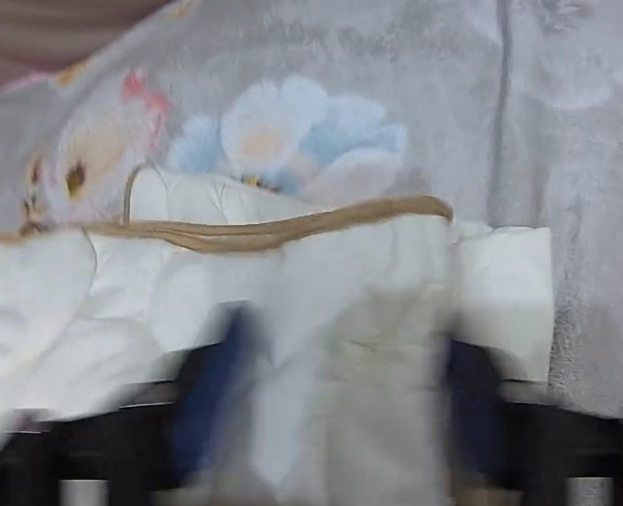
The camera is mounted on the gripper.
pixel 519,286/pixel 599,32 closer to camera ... pixel 519,286
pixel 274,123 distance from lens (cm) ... 25
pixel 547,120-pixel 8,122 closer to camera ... pixel 547,120
